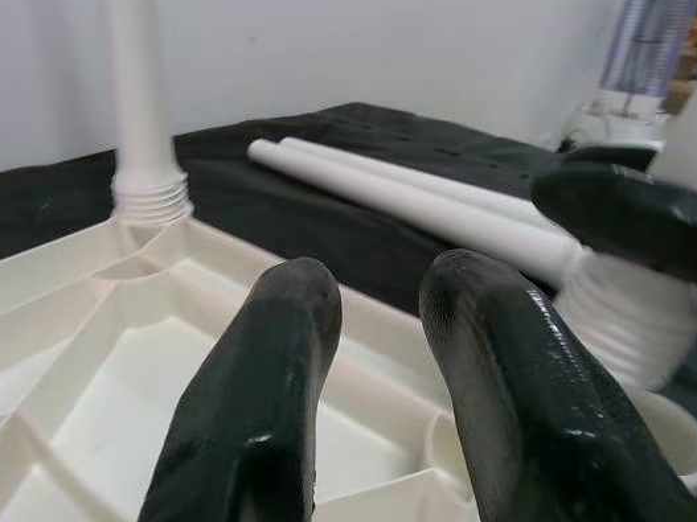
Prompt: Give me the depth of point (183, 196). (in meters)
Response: 0.363

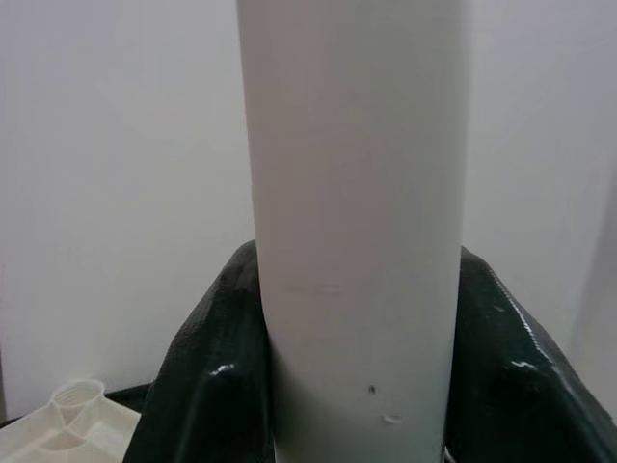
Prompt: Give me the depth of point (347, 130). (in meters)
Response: 0.053

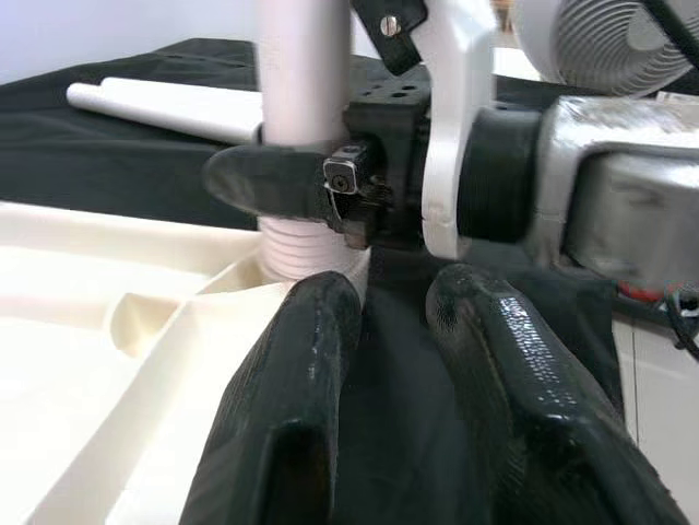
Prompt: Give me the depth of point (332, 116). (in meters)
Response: 0.158

